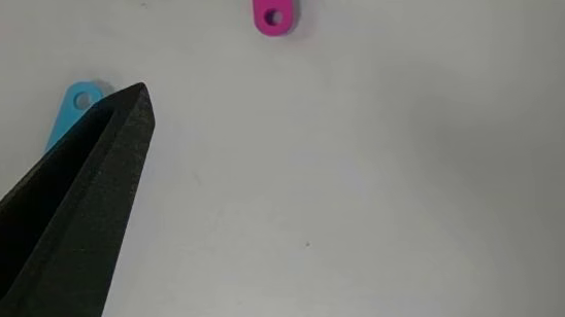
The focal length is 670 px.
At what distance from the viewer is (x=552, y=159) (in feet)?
1.044

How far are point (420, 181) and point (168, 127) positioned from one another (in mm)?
132

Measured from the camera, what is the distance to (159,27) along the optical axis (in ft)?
1.197

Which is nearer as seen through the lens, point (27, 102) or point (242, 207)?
point (242, 207)

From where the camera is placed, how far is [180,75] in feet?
1.178

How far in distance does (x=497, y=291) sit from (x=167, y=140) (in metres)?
0.182

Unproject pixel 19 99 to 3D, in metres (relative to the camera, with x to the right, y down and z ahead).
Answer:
(-0.139, -0.032, 0.374)

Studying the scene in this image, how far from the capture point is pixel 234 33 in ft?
1.171

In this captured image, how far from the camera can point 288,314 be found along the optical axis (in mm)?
332

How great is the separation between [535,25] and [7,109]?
0.281m

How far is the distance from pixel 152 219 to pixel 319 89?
10.7 centimetres

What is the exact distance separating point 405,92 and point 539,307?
123mm

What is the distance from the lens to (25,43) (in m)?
0.378

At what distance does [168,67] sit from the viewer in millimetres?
361

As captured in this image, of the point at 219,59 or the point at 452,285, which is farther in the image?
the point at 219,59

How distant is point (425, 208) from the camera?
0.326 m

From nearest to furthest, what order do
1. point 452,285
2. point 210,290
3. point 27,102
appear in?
point 452,285 → point 210,290 → point 27,102

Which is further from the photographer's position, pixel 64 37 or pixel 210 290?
pixel 64 37

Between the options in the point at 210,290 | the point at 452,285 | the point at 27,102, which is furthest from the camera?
the point at 27,102

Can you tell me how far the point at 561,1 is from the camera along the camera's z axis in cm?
32.8

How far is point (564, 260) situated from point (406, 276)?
0.076m

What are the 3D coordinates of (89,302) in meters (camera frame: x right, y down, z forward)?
(-0.027, 0.020, 0.100)

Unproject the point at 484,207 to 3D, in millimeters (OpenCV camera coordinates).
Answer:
(99, 24, 321)
